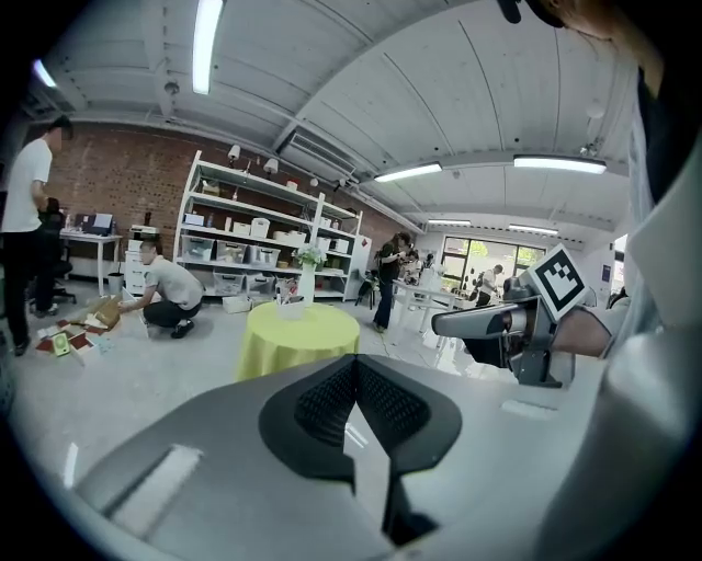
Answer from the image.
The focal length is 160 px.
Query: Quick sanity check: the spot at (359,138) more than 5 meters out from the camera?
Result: No
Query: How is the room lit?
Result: Brightly, by ceiling lights and daylight
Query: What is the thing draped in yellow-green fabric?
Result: It is a round table covered with a tablecloth.
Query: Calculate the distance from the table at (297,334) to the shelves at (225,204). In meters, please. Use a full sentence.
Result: The actual distance between the table at (297,334) and the shelves at (225,204) is close to 2.3 meters.
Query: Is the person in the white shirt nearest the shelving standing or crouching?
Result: That person is crouching down near the floor.
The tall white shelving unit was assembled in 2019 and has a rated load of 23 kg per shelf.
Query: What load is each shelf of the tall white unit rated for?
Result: Each shelf is rated for 23 kg.
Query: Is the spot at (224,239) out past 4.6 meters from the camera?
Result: No
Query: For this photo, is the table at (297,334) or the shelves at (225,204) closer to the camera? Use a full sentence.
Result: In the depth comparison of the table at (297,334) and the shelves at (225,204), the closer one is the table.
